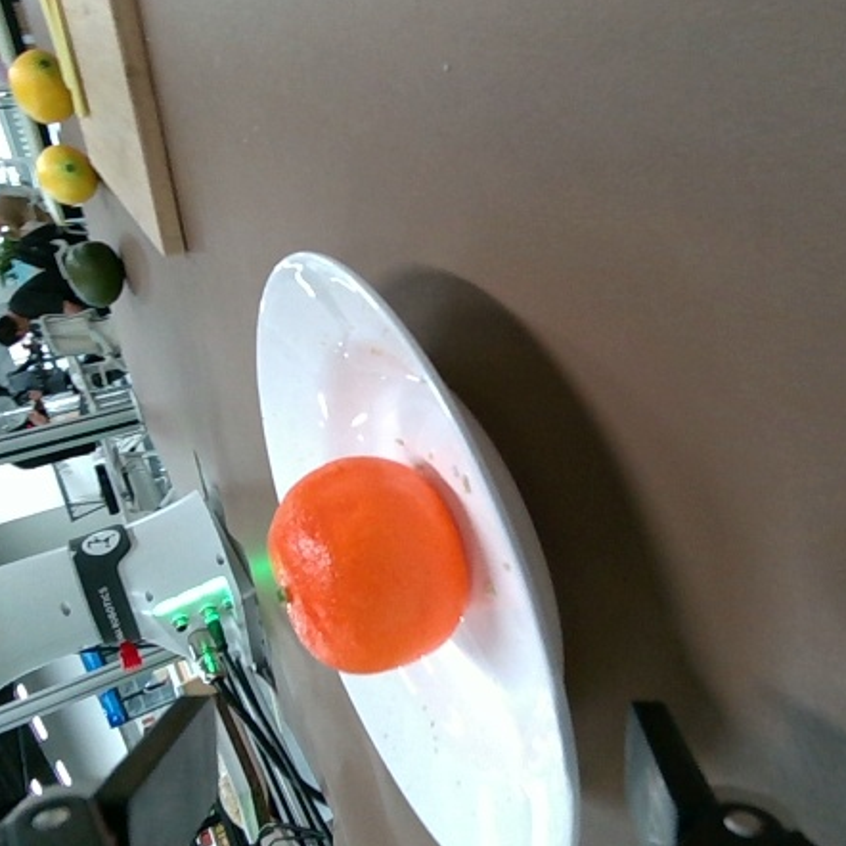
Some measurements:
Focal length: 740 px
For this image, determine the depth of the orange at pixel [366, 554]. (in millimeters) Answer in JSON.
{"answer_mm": 217}

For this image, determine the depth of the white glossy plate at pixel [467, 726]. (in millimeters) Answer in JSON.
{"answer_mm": 267}

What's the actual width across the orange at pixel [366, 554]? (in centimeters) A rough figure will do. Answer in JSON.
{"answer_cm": 6}

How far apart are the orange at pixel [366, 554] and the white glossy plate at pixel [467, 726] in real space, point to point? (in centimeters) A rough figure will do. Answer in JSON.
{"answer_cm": 9}

